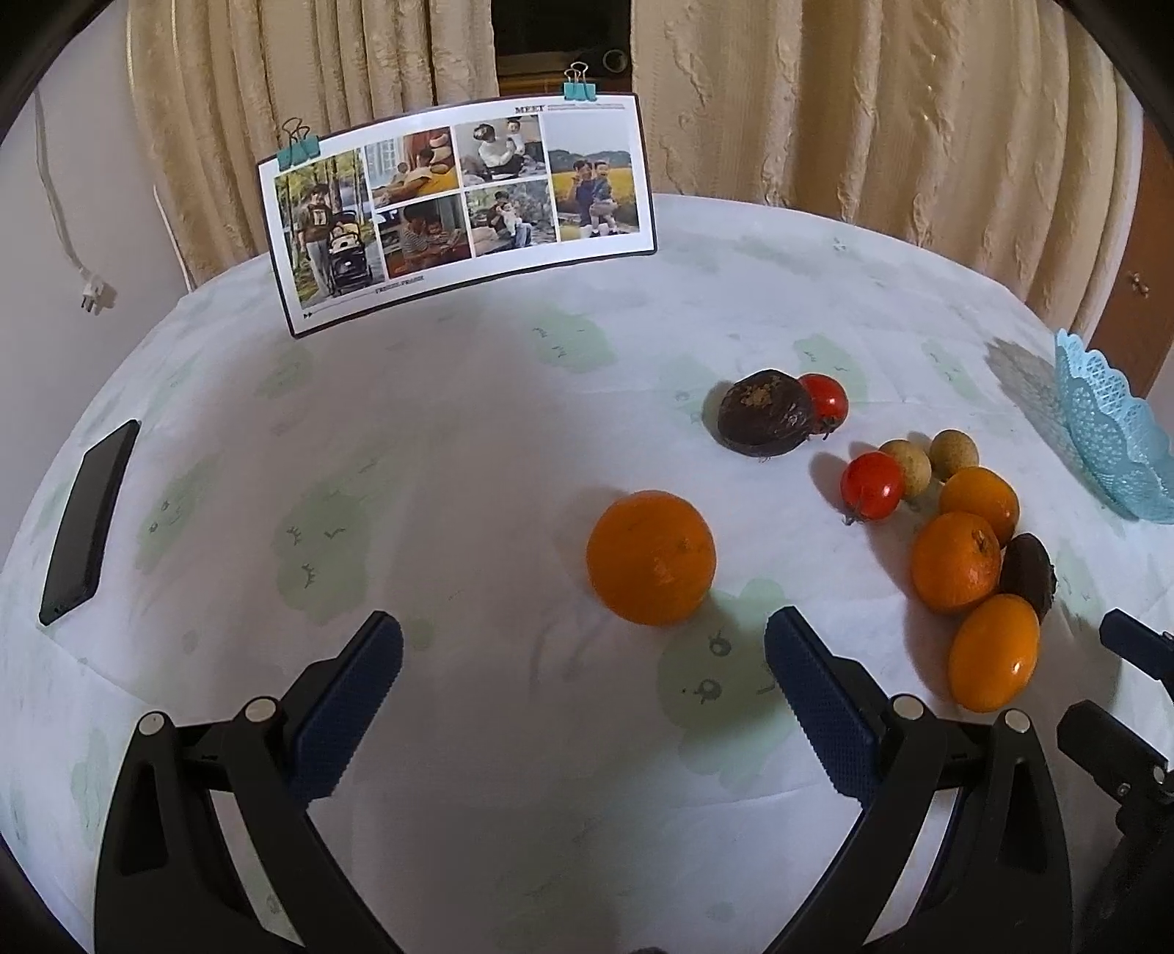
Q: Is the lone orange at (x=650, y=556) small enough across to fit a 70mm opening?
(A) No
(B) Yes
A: (B)
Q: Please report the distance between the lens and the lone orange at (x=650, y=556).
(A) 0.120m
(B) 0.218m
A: (A)
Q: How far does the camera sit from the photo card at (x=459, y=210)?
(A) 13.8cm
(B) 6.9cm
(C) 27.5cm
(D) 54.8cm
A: (C)
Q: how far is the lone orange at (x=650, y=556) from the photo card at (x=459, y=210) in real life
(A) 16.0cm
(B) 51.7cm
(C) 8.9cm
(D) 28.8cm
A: (D)
